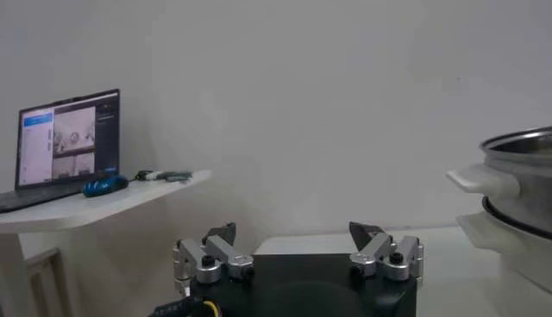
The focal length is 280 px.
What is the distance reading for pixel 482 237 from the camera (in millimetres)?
290

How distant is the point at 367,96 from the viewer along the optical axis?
2.129 feet

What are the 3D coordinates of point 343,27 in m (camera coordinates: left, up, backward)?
(-0.148, 0.303, -0.642)

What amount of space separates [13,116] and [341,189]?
3.571ft

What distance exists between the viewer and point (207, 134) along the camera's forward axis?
76.8 cm

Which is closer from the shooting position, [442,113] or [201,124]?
[442,113]

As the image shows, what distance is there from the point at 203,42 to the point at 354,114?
429mm

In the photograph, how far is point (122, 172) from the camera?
2.792ft

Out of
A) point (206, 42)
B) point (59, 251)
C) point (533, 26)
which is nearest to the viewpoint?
point (533, 26)

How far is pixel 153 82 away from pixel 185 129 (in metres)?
0.16

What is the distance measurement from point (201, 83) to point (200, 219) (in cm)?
37.8

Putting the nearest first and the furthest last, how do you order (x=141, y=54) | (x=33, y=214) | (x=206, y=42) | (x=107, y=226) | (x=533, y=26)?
1. (x=33, y=214)
2. (x=533, y=26)
3. (x=206, y=42)
4. (x=141, y=54)
5. (x=107, y=226)

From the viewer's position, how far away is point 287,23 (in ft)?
2.21

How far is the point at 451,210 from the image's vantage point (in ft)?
2.09

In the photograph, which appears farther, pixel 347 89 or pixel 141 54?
pixel 141 54

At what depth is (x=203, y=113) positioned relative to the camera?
2.498 feet

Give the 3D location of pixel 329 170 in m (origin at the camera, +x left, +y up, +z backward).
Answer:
(-0.124, -0.022, -0.698)

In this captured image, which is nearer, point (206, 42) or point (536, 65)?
point (536, 65)

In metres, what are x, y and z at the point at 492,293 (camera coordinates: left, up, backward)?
(-0.302, -0.186, -0.396)

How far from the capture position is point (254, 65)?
70.8cm

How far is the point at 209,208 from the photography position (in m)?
0.80

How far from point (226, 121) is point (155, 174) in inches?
8.92

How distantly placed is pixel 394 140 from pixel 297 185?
256mm
